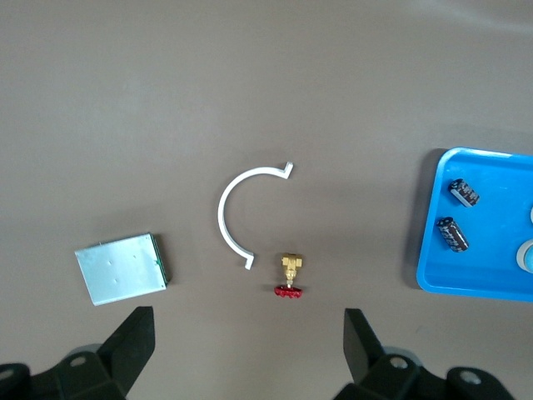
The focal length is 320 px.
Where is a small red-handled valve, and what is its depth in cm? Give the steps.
Location: (281, 291)
Endpoints: (274, 290), (301, 293)
Apparent size = √((301 − 274)² + (293 − 290)²) = 27 px
True size ≈ 4.8 cm
Distance from the camera = focal length × true size / apparent size = 320 × 4.8 / 27 = 56.9 cm
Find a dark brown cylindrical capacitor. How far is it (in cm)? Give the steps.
Location: (450, 231)
Endpoints: (443, 219), (462, 251)
Apparent size = √((462 − 443)² + (251 − 219)²) = 37 px
True size ≈ 6.8 cm
Distance from the camera = focal length × true size / apparent size = 320 × 6.8 / 37 = 58.8 cm
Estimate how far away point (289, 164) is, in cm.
54.3
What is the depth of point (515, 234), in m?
0.605
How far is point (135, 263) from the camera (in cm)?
54.1
